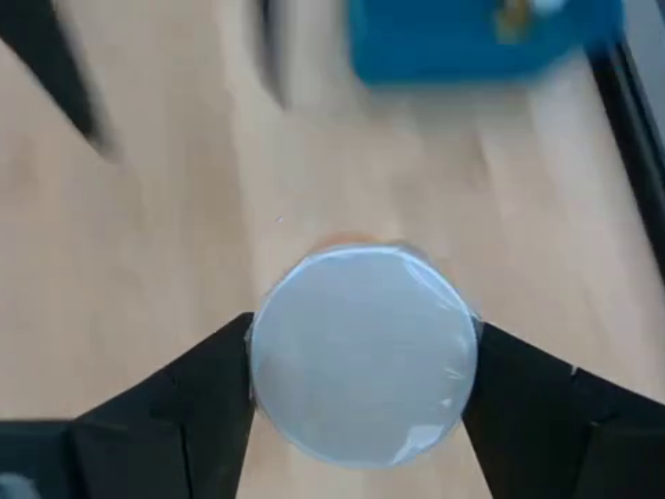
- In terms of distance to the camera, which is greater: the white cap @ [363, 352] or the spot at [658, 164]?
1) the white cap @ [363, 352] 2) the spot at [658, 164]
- 2) the spot at [658, 164]
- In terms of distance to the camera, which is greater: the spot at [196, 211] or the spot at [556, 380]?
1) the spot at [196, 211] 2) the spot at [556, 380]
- 1) the spot at [196, 211]
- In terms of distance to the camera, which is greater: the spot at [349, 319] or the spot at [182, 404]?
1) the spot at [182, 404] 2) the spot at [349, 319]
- 2) the spot at [349, 319]
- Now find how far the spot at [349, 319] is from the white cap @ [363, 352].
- 0.3 inches.
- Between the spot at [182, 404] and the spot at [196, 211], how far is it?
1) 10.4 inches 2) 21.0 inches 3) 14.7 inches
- 1) 10.4 inches
